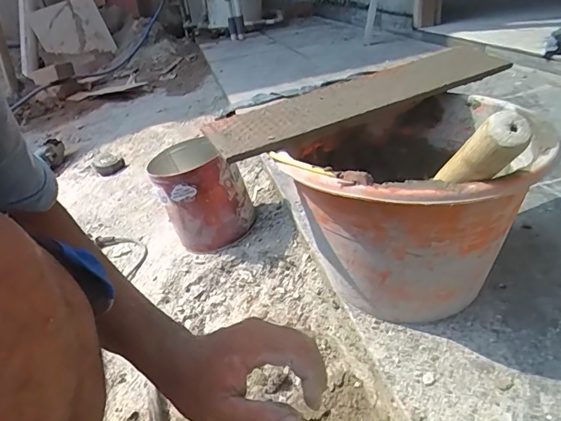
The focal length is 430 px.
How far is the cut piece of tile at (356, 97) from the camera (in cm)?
52.1
